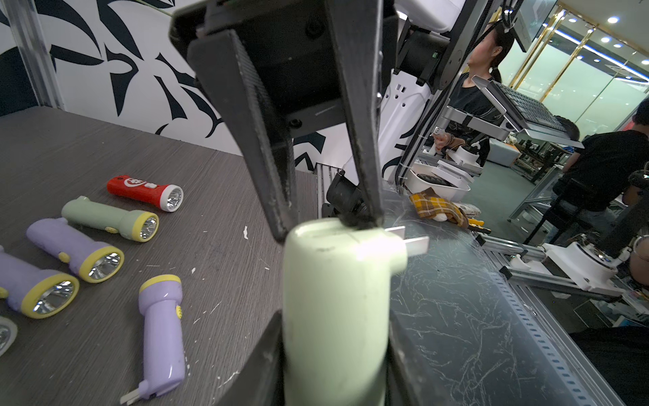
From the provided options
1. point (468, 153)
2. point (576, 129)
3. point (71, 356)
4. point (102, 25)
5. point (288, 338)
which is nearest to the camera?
point (288, 338)

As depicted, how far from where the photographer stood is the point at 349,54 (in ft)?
0.25

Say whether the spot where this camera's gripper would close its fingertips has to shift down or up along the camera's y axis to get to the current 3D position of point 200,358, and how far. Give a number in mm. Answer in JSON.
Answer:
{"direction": "down", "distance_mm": 141}

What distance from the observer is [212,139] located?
2.325 ft

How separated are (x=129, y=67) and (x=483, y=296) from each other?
102.8 centimetres

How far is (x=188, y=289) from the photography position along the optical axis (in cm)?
34.2

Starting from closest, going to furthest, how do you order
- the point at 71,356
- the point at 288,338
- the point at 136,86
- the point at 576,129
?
the point at 288,338 < the point at 71,356 < the point at 136,86 < the point at 576,129

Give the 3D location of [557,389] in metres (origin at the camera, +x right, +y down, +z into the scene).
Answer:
(0.401, 0.323, 0.402)

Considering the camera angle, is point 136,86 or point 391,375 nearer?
point 391,375

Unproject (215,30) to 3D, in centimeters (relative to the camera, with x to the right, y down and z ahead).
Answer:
(-4.5, -6.0, 8.8)

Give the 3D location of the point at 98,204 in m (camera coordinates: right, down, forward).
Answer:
(-0.374, 0.014, 0.364)

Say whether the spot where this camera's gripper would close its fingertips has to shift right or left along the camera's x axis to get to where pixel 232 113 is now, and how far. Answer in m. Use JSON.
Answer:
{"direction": "left", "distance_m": 0.036}

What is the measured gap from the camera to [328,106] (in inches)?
5.15

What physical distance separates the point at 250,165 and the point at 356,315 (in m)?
0.06

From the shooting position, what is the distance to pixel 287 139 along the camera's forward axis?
13.1 cm

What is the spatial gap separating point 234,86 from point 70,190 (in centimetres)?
54.4

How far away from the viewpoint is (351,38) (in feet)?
0.25

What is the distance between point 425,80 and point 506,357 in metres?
0.49

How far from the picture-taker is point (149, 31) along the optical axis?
0.55 m

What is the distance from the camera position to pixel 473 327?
451mm

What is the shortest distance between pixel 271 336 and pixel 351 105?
0.254 ft

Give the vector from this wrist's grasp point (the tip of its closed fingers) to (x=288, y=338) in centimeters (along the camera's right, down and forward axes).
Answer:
(-1.2, -1.2, -3.0)

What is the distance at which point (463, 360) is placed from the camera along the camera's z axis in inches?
15.43

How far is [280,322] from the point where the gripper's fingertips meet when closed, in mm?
23

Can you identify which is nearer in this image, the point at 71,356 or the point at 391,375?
the point at 391,375

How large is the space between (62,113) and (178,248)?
1.735 feet

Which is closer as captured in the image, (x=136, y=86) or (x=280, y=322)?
(x=280, y=322)
